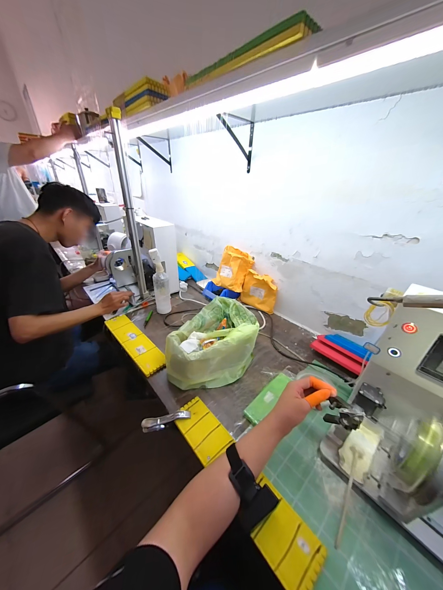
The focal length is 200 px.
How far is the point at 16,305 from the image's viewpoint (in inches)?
25.73

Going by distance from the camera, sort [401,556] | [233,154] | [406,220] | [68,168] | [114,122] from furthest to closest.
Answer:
[68,168], [233,154], [114,122], [406,220], [401,556]

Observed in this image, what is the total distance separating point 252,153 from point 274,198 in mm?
194

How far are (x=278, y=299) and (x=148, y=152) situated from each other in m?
1.25

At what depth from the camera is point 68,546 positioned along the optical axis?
72.9 centimetres

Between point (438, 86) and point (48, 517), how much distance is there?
171.8 cm

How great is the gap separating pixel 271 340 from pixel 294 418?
370mm

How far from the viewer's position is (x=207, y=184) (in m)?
1.04

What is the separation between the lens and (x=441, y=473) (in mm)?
277

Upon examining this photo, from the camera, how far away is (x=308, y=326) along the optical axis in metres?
0.82

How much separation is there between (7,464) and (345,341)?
154.6 centimetres

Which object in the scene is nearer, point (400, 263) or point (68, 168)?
point (400, 263)

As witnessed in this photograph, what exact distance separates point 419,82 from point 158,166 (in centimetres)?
122.7

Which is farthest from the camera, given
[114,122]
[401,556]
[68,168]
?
[68,168]

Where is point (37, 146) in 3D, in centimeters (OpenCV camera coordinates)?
(-111.3, -89.6, 121.5)

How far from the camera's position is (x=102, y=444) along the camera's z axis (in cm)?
95.8

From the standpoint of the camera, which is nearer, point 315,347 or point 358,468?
point 358,468

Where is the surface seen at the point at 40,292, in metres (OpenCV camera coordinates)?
(-0.632, -0.008, 0.702)

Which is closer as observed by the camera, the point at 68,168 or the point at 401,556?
the point at 401,556

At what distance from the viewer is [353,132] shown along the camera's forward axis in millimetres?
528

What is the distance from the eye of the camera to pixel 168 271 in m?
0.95

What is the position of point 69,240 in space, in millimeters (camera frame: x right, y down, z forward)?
(-686, -247, 907)

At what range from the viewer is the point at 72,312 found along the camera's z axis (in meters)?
0.76
